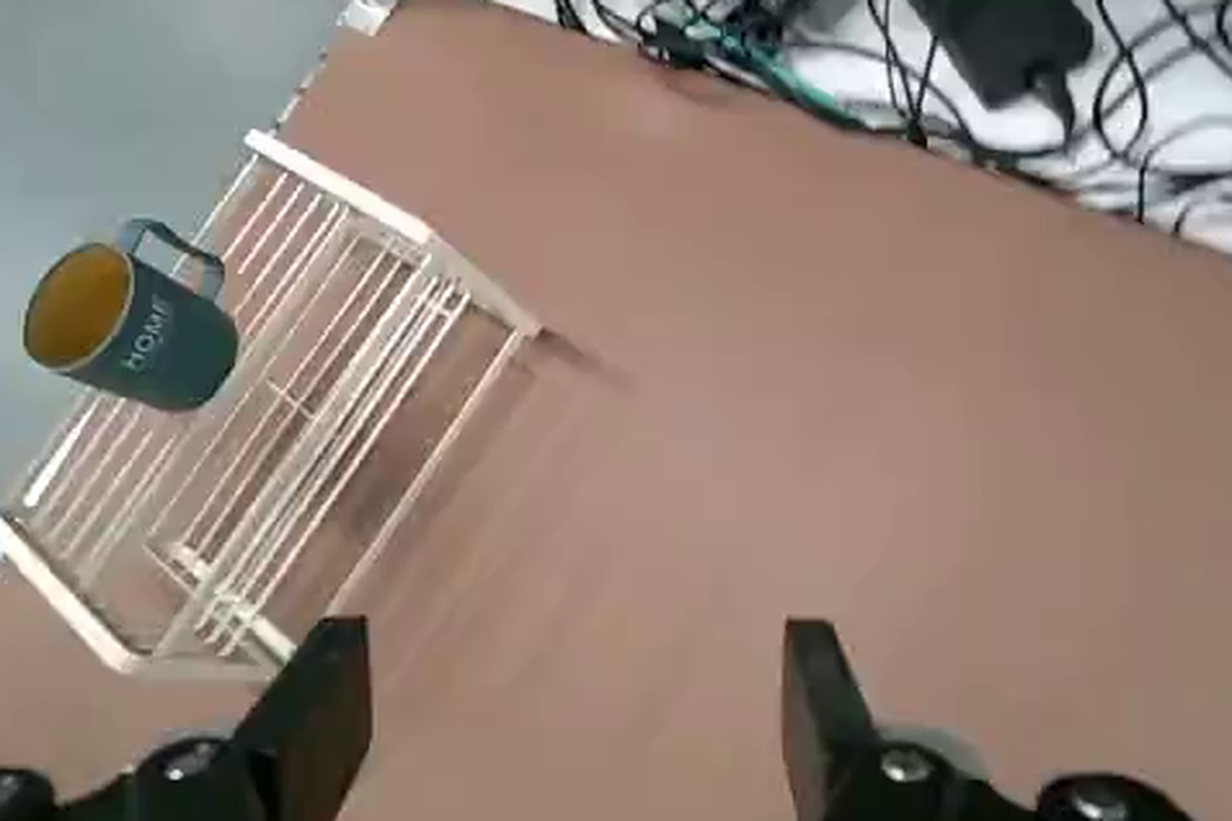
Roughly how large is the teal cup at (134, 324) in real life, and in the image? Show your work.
Real size ≈ 10.8 cm
Endpoints: (109, 394), (169, 229)
Apparent size = √((169 - 109)² + (394 - 229)²) = 176 px
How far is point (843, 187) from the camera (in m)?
0.734
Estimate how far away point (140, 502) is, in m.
0.815
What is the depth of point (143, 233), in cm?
61.7
